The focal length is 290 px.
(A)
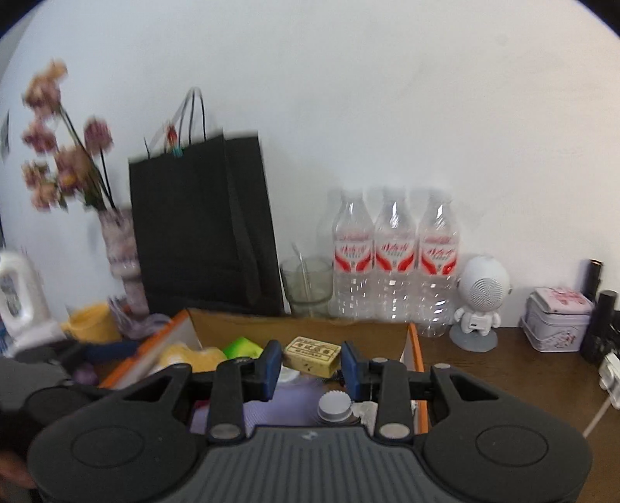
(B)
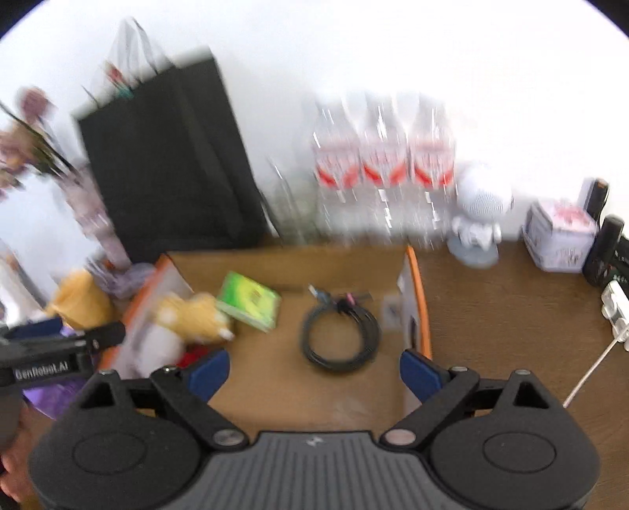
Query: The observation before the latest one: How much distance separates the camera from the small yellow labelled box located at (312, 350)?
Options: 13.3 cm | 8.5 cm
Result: 13.3 cm
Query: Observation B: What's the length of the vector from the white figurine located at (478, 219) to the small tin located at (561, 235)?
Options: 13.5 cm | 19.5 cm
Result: 13.5 cm
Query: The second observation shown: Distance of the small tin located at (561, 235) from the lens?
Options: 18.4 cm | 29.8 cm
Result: 29.8 cm
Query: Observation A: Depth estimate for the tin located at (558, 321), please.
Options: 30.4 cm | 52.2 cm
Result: 30.4 cm
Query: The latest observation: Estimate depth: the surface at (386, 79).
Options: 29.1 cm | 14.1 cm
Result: 29.1 cm
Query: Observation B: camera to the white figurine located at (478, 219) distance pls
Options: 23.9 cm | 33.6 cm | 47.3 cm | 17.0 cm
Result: 33.6 cm
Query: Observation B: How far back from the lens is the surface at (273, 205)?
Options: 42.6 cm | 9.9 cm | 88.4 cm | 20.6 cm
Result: 42.6 cm
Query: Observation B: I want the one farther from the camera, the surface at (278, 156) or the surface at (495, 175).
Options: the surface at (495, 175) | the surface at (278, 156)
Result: the surface at (278, 156)
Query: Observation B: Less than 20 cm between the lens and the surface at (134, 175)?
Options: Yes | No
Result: No
